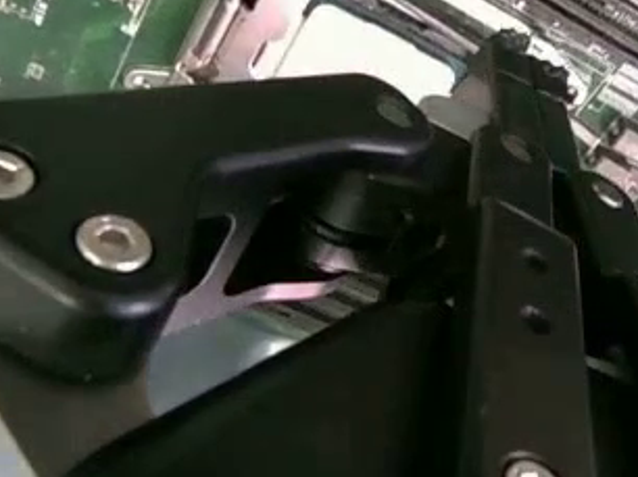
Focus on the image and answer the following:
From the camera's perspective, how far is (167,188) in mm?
84

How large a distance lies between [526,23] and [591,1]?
1.6 cm

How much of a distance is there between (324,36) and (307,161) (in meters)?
0.102

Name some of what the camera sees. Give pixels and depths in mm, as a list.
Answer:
- cpu (357, 42): 194 mm

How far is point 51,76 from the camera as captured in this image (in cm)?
22.2

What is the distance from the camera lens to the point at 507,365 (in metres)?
0.074

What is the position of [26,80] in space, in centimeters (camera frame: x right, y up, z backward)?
(-7.5, 4.1, -22.4)

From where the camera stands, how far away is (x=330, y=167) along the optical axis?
0.103 m

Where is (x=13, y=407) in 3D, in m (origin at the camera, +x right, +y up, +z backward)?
(-0.024, -0.013, -0.073)

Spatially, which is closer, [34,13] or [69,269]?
[69,269]

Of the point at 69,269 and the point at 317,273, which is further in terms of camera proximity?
the point at 317,273

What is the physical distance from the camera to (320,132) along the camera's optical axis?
0.102 m

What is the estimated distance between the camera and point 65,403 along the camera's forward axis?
0.244ft

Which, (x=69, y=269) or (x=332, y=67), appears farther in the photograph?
(x=332, y=67)

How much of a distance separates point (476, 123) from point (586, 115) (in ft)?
0.299

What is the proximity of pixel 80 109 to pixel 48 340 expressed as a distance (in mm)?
26

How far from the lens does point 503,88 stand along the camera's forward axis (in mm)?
134

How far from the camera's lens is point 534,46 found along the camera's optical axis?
194 millimetres
